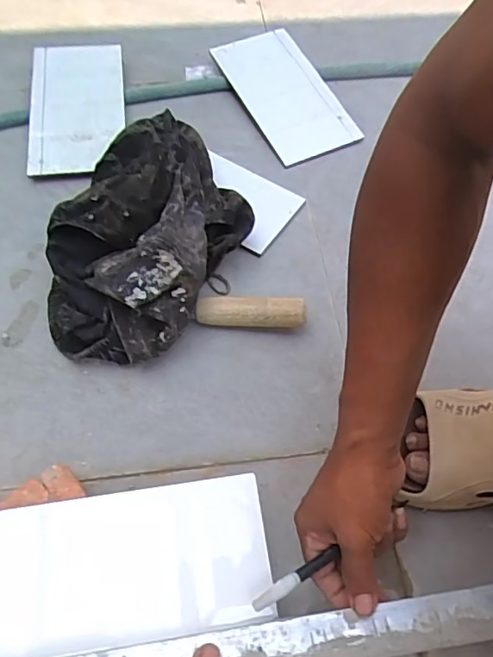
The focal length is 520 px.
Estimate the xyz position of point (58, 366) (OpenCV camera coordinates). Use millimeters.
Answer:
(-202, 41, 552)

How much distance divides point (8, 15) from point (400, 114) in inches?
32.62

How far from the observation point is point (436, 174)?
0.974ft

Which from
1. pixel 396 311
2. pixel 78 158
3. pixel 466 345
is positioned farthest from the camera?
pixel 78 158

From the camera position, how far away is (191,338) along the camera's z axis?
0.576 meters

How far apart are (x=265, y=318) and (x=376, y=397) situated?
21.4 cm

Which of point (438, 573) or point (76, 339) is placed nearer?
point (438, 573)

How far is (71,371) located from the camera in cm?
55.0

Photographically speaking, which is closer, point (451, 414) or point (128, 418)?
point (451, 414)

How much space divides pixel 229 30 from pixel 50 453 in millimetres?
685

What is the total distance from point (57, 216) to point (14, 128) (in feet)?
0.842

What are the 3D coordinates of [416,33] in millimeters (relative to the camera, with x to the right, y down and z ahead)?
(304, -526, 919)

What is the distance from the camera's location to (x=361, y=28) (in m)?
0.880

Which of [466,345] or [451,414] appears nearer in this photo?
[451,414]

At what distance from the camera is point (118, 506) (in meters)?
0.431

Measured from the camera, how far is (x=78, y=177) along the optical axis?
0.675 meters

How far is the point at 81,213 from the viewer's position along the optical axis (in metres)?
0.537

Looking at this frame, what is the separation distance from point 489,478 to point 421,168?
0.293 meters

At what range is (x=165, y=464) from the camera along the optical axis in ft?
1.666

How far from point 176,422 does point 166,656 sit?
0.213 m

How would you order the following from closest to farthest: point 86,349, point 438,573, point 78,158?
point 438,573
point 86,349
point 78,158

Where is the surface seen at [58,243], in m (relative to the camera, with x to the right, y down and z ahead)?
(-0.195, -0.088, 0.534)

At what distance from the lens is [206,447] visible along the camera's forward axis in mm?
518
